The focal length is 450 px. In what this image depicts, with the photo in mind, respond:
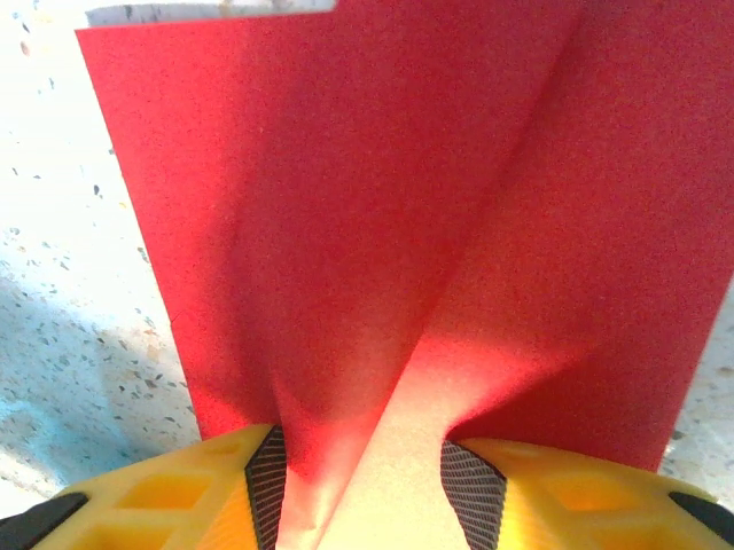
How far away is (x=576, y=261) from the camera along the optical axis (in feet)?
0.205

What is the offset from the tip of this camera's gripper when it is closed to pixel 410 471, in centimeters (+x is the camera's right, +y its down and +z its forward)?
(0.7, 0.6, 0.3)

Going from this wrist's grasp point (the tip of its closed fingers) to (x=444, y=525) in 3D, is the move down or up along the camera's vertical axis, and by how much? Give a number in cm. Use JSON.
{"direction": "down", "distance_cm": 2.1}

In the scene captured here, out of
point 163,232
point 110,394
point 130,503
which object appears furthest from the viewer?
point 110,394

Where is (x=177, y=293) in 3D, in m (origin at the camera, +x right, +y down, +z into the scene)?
(-0.039, 0.003, 0.091)

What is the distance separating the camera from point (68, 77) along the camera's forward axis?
0.243ft

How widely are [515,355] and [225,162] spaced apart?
0.057m

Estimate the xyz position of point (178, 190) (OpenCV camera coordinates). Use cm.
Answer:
(-3.3, -1.6, 7.8)

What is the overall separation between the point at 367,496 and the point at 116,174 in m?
0.087

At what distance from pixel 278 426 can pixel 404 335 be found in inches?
1.34

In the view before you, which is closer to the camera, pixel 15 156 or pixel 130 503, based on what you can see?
pixel 130 503

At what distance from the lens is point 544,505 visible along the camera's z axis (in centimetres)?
5.9

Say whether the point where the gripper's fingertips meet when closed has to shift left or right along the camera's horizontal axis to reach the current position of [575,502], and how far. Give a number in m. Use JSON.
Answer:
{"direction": "right", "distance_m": 0.031}

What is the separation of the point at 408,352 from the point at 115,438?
10.3 centimetres

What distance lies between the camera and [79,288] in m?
0.102

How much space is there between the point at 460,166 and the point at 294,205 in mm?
27

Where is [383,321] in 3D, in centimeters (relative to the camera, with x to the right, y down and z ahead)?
(0.3, 0.7, 7.8)

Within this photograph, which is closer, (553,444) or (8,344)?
(553,444)

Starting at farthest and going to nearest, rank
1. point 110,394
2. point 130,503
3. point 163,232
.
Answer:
point 110,394
point 163,232
point 130,503

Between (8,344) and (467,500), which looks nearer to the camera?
(467,500)

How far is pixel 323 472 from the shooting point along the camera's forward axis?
10.4cm

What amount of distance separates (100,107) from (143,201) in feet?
0.055

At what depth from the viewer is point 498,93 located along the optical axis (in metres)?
0.055

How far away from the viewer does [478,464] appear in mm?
77

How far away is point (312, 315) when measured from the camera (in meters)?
0.083

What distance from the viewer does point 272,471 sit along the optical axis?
3.32 inches

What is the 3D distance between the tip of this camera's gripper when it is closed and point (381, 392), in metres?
0.014
